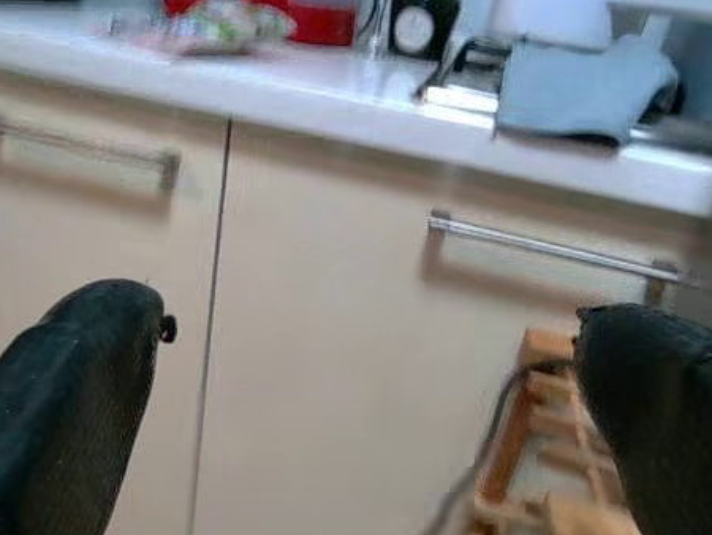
**Question:** which one is more distant pixel (445, 417) or pixel (3, 363)
**Answer:** Pixel (445, 417)

**Question:** how far away is pixel (684, 171) from pixel (445, 417)
**Answer:** Around 0.285 m

**Question:** Need depth of pixel (684, 171) from the camera.
**Answer:** Around 0.465 m

**Question:** What depth does the camera see pixel (119, 320) at?
**Answer:** Around 0.082 m

**Question:** Work out how far pixel (3, 363) is from pixel (119, 192).
**Answer:** Around 0.548 m

**Question:** Give me the range from the camera to pixel (491, 311).
**Answer:** Around 0.545 m

